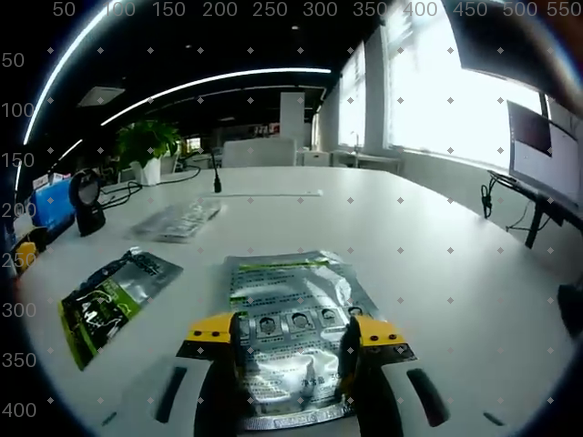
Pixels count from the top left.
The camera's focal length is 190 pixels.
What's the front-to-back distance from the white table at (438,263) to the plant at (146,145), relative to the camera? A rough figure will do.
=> Approximately 36 cm.
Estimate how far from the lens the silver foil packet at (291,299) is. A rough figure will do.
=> Approximately 13 cm.
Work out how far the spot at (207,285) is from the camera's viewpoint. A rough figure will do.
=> Approximately 15 cm.
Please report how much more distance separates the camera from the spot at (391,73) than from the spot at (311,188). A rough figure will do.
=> Approximately 98 cm.
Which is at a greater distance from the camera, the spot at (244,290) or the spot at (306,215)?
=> The spot at (306,215).
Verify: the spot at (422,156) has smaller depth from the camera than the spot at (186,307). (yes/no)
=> No.
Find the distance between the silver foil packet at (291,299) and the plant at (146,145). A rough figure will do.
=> Approximately 85 cm.
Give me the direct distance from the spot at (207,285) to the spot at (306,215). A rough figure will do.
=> Approximately 20 cm.
